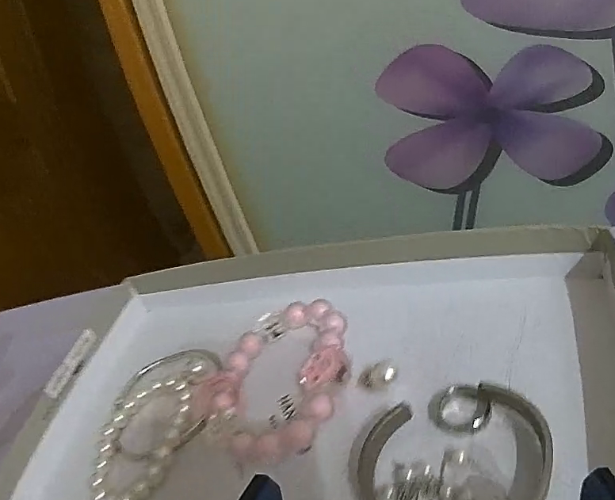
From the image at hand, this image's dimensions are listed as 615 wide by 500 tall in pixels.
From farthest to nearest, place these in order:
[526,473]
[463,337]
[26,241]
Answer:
[26,241], [463,337], [526,473]

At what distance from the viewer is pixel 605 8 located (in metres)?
0.423

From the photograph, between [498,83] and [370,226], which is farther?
[370,226]

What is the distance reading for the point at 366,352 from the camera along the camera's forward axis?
0.219 meters

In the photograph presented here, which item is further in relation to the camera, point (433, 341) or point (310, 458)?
point (433, 341)

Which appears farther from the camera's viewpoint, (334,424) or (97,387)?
(97,387)

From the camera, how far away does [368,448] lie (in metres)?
0.168

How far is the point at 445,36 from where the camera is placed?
51.1cm

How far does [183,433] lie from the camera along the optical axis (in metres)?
0.219

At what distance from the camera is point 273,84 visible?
2.002ft

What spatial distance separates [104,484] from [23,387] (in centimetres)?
16.8

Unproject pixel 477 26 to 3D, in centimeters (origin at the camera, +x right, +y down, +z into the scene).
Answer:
(17.2, -26.2, 49.2)

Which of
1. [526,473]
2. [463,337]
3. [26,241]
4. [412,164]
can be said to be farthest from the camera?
[26,241]

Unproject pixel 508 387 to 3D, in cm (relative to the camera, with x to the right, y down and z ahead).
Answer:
(7.8, 5.3, 17.4)

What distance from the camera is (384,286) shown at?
0.829ft

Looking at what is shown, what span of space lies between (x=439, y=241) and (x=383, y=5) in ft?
1.289

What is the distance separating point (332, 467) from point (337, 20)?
1.675 feet

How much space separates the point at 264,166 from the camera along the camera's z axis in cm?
68.5

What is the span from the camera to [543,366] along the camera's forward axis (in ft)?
0.580

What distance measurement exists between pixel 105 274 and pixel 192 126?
119.5 centimetres

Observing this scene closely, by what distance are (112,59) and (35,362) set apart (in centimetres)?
187.8

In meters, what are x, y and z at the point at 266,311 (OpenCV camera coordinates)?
(-0.023, 0.034, 0.273)

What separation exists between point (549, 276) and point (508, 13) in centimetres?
38.9
